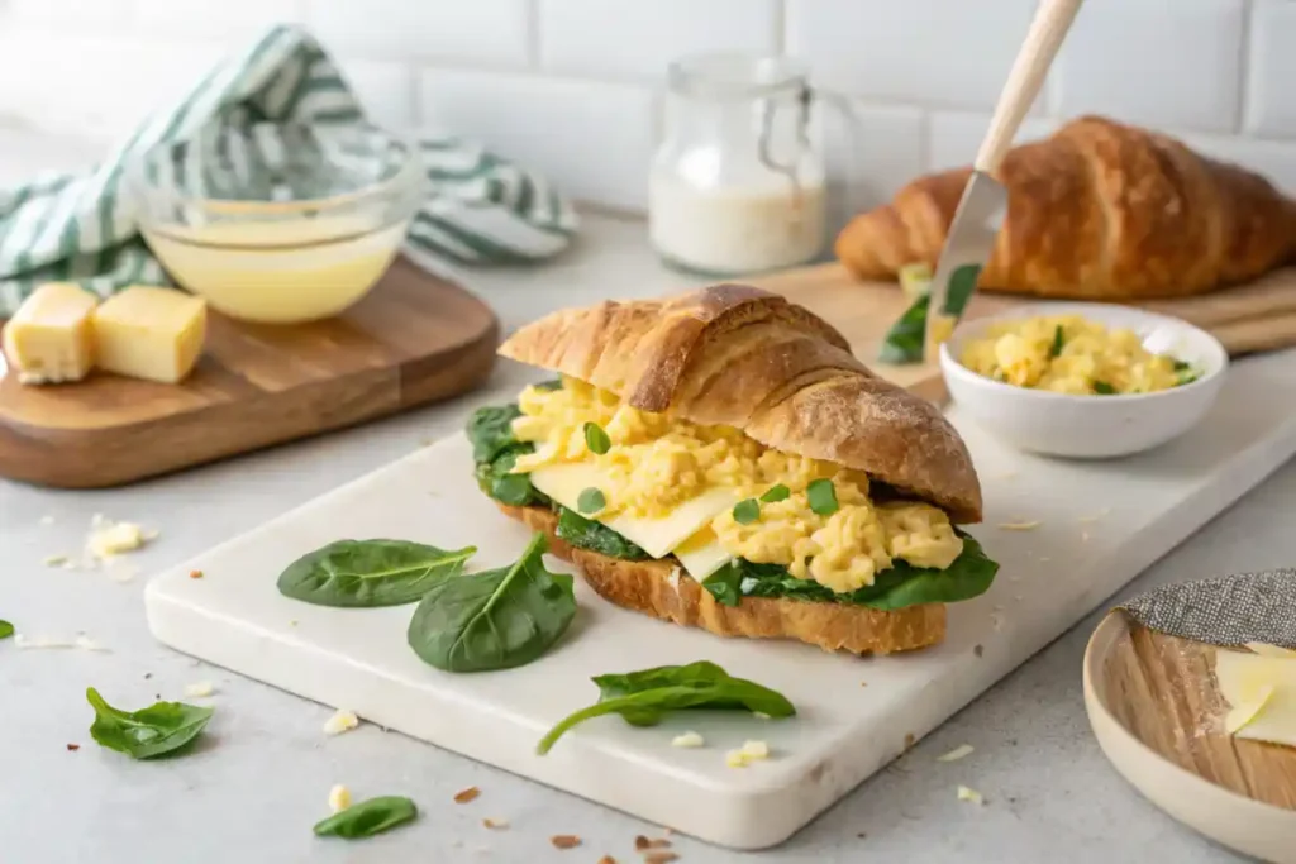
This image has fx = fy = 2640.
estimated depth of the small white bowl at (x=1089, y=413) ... 90.8 cm
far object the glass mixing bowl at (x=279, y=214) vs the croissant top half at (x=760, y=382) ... the glass mixing bowl
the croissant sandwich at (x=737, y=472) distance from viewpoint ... 82.2 cm
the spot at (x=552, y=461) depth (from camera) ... 85.9 cm
